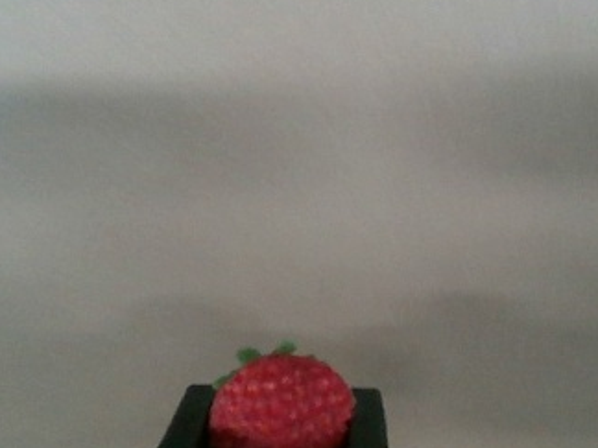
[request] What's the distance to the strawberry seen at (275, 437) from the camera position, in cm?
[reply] 13.5
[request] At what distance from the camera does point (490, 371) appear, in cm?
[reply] 20.6
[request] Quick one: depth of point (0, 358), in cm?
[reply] 21.6
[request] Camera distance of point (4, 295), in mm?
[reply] 210
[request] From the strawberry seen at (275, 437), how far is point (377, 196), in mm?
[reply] 80
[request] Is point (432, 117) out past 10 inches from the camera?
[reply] No
